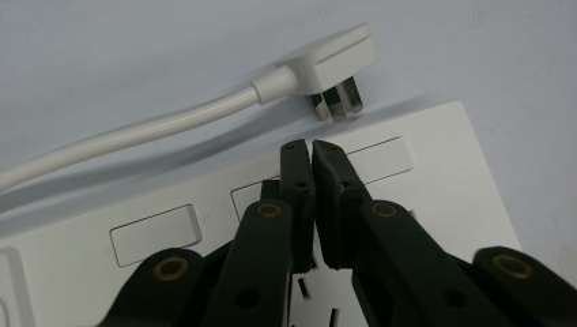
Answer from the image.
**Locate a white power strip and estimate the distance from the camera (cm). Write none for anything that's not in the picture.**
(x=421, y=198), 11.6 cm

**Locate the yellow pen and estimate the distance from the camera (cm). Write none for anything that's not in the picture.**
none

